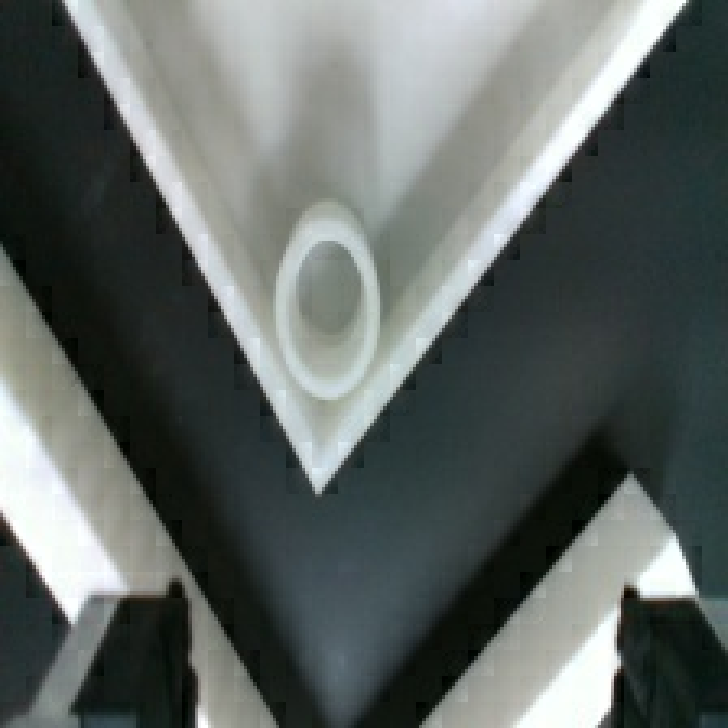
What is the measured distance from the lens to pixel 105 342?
0.185 metres

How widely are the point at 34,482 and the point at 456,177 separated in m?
0.150

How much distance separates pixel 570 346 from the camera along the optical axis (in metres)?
0.194

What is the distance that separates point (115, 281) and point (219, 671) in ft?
0.282

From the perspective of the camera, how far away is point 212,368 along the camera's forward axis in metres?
0.188

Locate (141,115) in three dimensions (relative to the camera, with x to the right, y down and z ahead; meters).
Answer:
(-0.064, -0.038, 0.145)

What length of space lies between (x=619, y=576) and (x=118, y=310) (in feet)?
0.619

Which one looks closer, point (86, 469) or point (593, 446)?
point (86, 469)

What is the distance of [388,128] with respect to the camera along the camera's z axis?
17.6cm

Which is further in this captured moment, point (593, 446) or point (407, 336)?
point (593, 446)

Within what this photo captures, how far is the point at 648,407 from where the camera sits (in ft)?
0.656

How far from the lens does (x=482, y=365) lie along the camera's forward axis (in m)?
0.193

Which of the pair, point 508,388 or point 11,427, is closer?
point 11,427

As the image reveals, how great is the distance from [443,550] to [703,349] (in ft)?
0.357

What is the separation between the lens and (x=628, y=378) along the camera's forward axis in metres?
0.197

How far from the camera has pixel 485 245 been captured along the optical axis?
15.8cm

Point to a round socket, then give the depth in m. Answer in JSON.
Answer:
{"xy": [326, 294], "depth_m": 0.184}

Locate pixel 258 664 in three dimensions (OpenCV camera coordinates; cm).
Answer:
(-4.5, 7.0, 20.8)

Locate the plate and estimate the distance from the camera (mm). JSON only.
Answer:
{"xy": [196, 147], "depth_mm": 174}
